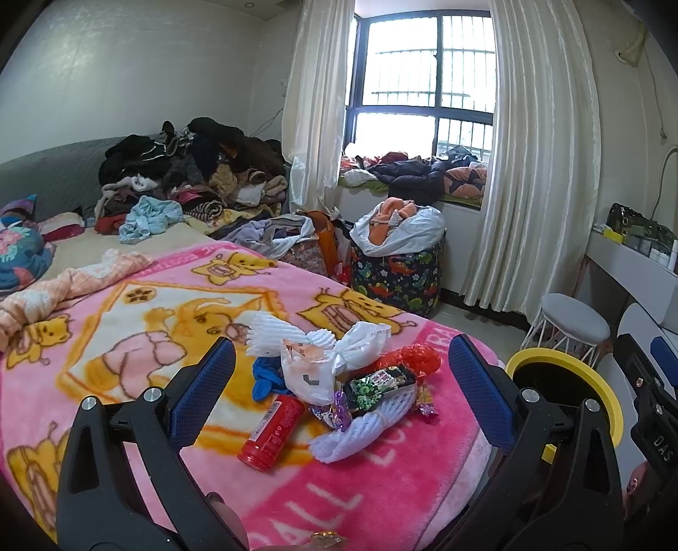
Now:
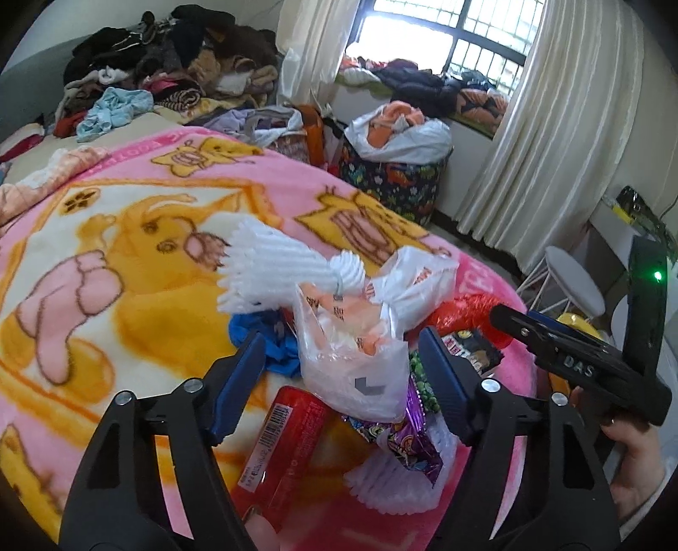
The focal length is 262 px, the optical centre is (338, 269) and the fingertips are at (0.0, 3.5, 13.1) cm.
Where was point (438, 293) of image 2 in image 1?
[378, 347]
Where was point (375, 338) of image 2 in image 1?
[317, 361]
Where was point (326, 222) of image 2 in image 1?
[318, 314]
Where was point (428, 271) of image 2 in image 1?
[371, 334]
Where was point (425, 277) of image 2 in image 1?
[365, 338]
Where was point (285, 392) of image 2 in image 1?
[279, 396]
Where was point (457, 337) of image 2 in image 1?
[387, 370]
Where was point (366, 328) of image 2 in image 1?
[315, 358]
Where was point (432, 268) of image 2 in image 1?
[370, 334]
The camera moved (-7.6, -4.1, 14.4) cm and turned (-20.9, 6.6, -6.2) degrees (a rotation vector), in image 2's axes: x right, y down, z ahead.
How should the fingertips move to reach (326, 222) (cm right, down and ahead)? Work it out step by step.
Same point in image 1: (318, 314)
Lens distortion: small
With the camera's turn undone = (318, 314) rotated by (20.9, -6.6, 6.2) degrees = (287, 213)
Parallax in x = 287 - 326 = -39 px
Pixels from centre = 287 - 338 = -51 px
Depth = (focal length · move right - pixels from centre · move ahead) / parallax = (262 · (-7.6) - (-51) · 14.4) / (-39) = (-1991.2 - (-734.4)) / (-39) = -1256.8 / (-39) = 32.2 cm
Right of the camera = (x - centre x) · depth / focal length = (326 - 338) · 32.2 / 262 = -1.5 cm
Down from the camera = (y - centre y) · depth / focal length = (222 - 269) · 32.2 / 262 = -5.8 cm
Offset = (right, down, depth) - fingertips = (-1.5, -5.8, 32.2) - (0.0, 3.5, 13.1) = (-1.5, -9.3, 19.1) cm
Between the fingers? no
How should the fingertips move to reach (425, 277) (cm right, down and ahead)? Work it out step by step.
Same point in image 1: (365, 338)
Lens distortion: small
With the camera's turn undone = (365, 338) rotated by (20.9, -6.6, 6.2) degrees = (332, 242)
Parallax in x = 332 - 425 = -93 px
Pixels from centre = 332 - 338 = -6 px
Depth = (focal length · move right - pixels from centre · move ahead) / parallax = (262 · (-7.6) - (-6) · 14.4) / (-93) = (-1991.2 - (-86.4)) / (-93) = -1904.8 / (-93) = 20.5 cm
Right of the camera ≈ 7.0 cm
Down from the camera ≈ 0.6 cm
Offset = (right, down, depth) - fingertips = (7.0, 0.6, 20.5) - (0.0, 3.5, 13.1) = (7.0, -2.9, 7.4) cm
Between the fingers? no
